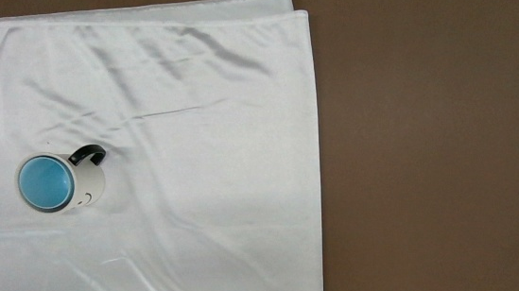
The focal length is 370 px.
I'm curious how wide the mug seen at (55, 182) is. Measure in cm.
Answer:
8.1 centimetres, roughly.
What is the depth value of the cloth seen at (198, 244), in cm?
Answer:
The camera is 63.6 centimetres from the cloth seen at (198, 244).
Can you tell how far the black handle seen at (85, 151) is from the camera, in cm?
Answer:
The depth is 57.2 centimetres.
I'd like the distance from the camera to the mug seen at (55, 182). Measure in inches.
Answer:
The camera is 21.1 inches from the mug seen at (55, 182).
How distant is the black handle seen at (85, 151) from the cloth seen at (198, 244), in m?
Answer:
roughly 0.232 metres
